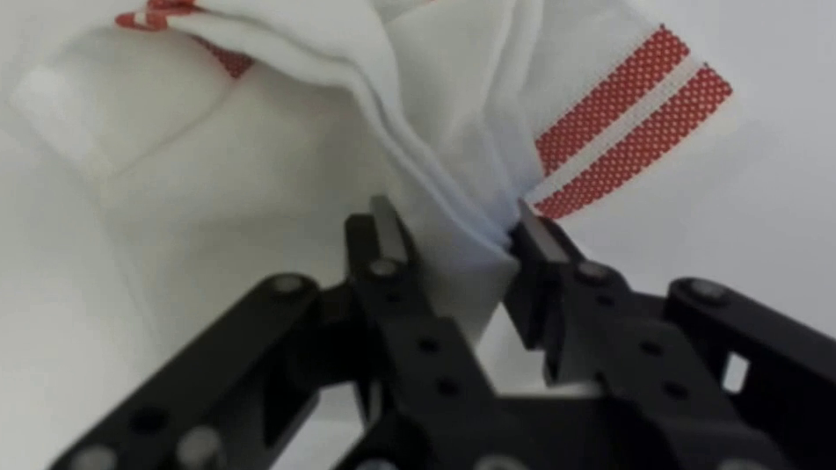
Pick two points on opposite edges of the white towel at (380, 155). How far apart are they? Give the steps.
True size ~ 18.1 cm
Endpoints: (101, 198), (729, 103)
Size in pixels = sqrt((729 - 101)**2 + (198 - 103)**2) = 635 px
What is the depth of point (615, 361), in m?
0.10
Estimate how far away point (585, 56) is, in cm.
16.7
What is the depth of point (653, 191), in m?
0.18
